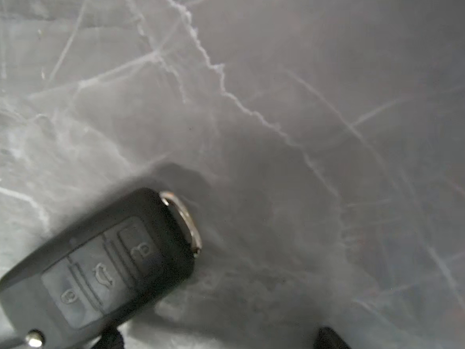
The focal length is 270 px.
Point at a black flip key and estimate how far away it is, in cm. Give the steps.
Pixel: (121, 258)
Endpoints: (14, 326), (190, 216)
Size in the image = √((190 − 14)² + (326 − 216)²) = 208 px
True size ≈ 6.7 cm
Distance = focal length × true size ÷ size in the image = 270 × 6.7 ÷ 208 = 8.7 cm
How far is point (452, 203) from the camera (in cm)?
8.6
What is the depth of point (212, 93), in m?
0.086
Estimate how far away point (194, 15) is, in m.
0.083
